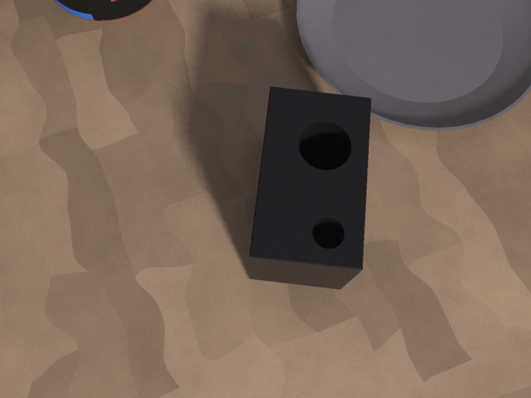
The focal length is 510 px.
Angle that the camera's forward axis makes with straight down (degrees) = 19
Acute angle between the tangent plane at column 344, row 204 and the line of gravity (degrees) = 90
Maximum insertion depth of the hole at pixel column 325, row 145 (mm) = 42
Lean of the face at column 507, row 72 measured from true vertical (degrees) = 72
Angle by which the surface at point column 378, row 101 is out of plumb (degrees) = 72
